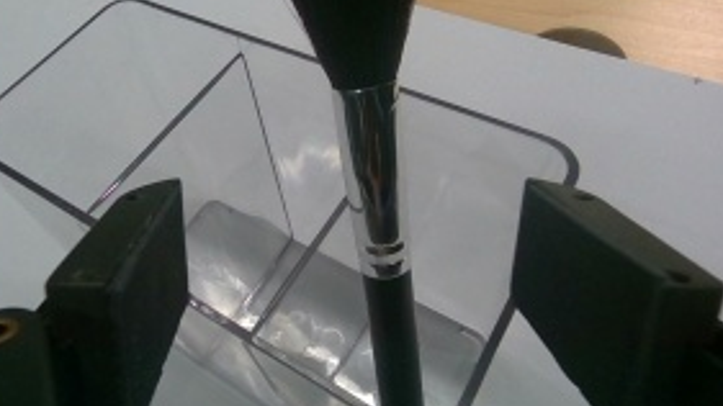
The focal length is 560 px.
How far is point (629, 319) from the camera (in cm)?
6.9
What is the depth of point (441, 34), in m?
0.28
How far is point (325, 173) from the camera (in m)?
0.18
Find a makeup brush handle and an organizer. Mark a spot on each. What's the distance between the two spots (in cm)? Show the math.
Makeup brush handle: at (389, 294), depth: about 13.3 cm
Organizer: at (163, 98), depth: about 18.2 cm
Difference across the image: about 8.6 cm
Depth difference = 18.2 - 13.3 = 4.9 cm
Total distance = sqrt(difference across the image^2 + depth difference^2) = sqrt(8.6^2 + 4.9^2) = 9.9 cm
